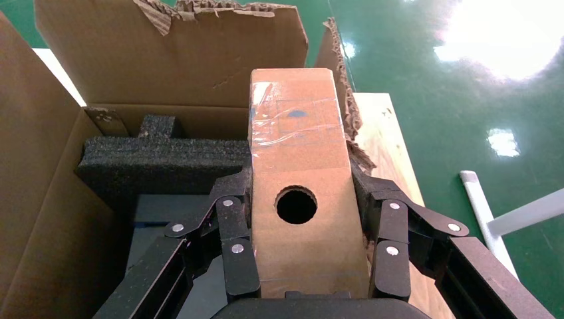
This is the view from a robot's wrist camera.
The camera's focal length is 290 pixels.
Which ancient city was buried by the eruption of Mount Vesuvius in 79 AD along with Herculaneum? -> Pompeii
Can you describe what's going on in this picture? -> A black two-sided gripper is holding a brown cardboard piece with a round hole in it, above or beside an open cardboard box. Dark foam padding sits inside the open box. The shiny green floor and a white tubular frame are visible on the right.
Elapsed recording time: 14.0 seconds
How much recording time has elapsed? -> 14.0 seconds
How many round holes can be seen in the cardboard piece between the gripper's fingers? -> There is one round hole in it.
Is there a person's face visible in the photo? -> No, there isn't.
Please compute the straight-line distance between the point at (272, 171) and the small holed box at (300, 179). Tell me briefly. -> Straight-line distance, the point at (272, 171) to the small holed box at (300, 179): 1.4 cm.
